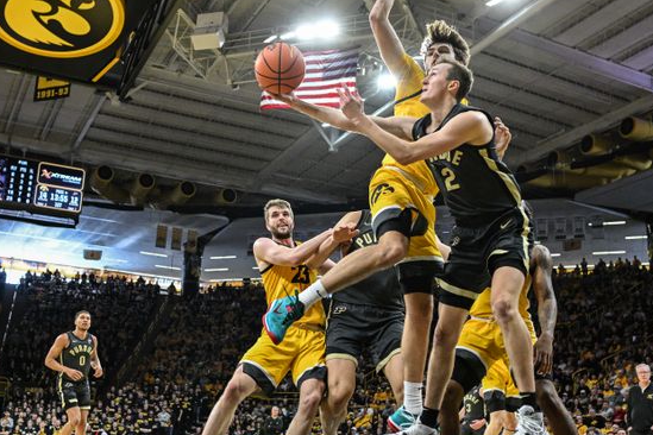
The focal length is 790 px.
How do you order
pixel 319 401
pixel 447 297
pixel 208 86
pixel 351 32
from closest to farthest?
pixel 447 297, pixel 319 401, pixel 351 32, pixel 208 86

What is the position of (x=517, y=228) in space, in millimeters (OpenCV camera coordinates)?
(1140, 67, 4683)

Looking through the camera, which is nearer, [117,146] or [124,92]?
[124,92]

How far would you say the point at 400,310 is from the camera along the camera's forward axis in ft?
21.5

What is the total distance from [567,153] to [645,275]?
4734 millimetres

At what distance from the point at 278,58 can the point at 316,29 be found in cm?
1190

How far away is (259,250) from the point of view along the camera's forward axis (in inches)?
241

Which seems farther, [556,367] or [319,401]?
[556,367]

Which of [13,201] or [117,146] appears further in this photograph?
[117,146]

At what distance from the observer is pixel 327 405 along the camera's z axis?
20.5 feet

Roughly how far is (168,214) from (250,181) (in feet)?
13.6

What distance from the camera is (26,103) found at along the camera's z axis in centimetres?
2437

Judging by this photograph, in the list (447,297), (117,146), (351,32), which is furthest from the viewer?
(117,146)

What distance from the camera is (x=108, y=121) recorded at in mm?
25887

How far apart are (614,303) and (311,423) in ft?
69.5

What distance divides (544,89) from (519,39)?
3772 mm

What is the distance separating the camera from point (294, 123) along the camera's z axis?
2497 centimetres

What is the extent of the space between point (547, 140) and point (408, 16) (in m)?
10.2

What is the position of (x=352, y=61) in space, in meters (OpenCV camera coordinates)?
(0.55, -3.29, 16.75)

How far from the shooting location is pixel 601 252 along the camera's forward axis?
3242cm

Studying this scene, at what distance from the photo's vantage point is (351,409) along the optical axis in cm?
2342

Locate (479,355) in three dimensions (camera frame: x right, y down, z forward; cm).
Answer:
(114, 103, 586)

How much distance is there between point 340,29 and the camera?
17.6m
